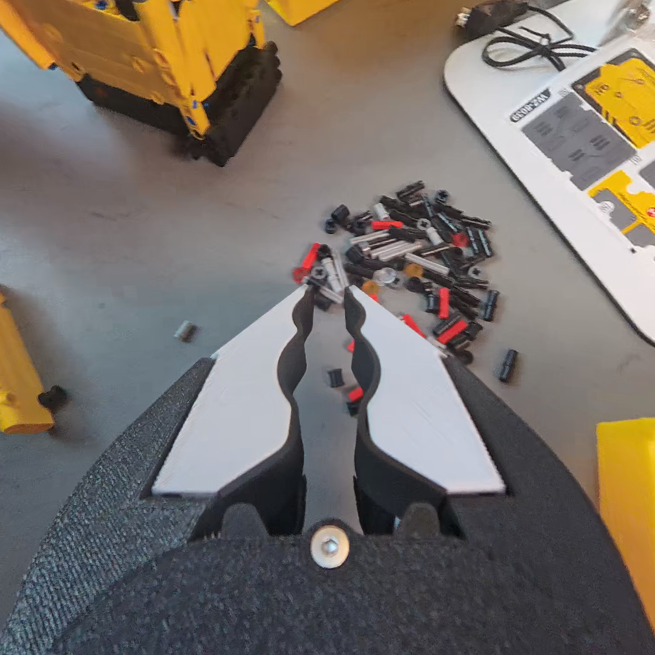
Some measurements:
Report the depth value at pixel (501, 217). Use cm. Roughly is fine.
Answer:
19 cm.
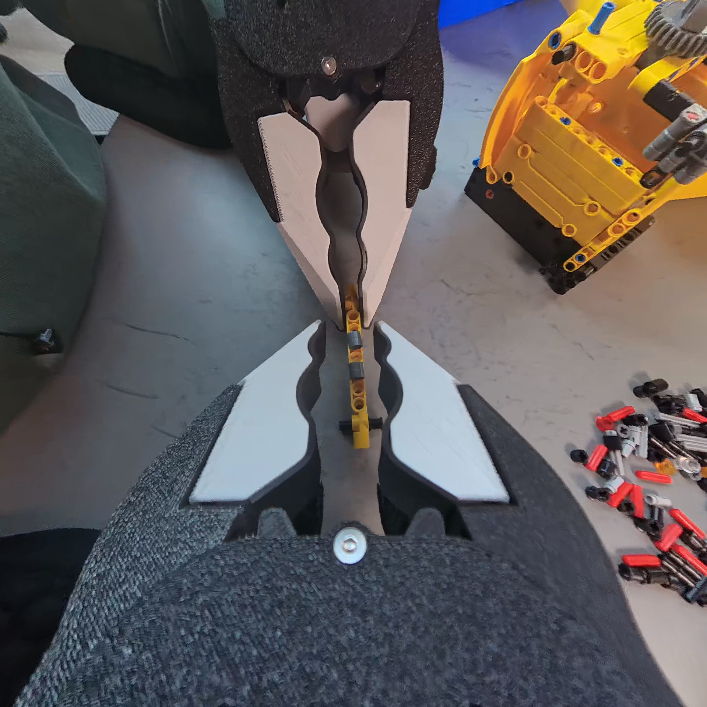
Report the depth value at pixel (640, 178). Use cm. Roughly is fine.
Answer:
13 cm.
